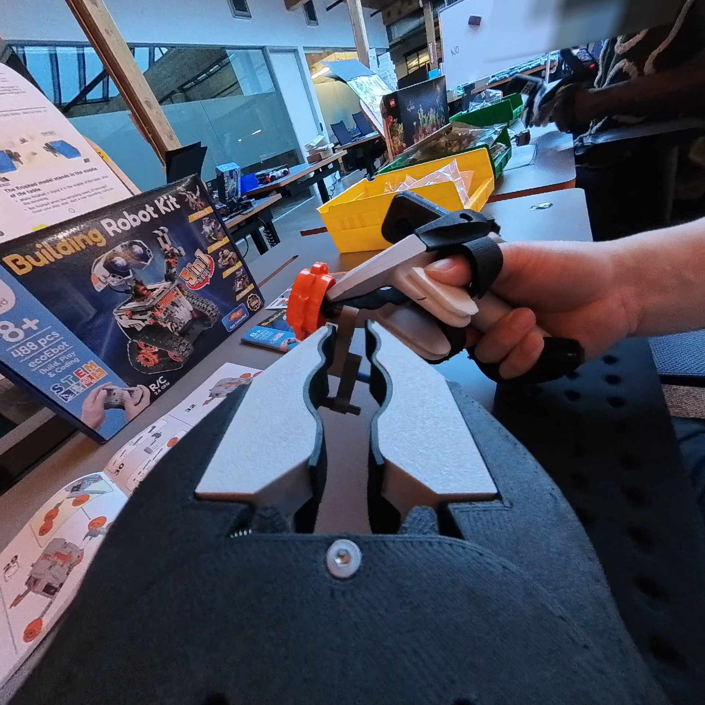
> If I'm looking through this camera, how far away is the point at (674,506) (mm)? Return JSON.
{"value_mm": 147}
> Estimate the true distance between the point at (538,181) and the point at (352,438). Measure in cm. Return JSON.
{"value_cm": 73.9}
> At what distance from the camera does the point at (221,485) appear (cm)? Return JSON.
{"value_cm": 6.6}
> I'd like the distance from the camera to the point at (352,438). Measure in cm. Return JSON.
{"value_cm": 26.1}
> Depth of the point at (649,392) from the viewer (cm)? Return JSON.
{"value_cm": 19.5}
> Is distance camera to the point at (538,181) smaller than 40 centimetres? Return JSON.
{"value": false}
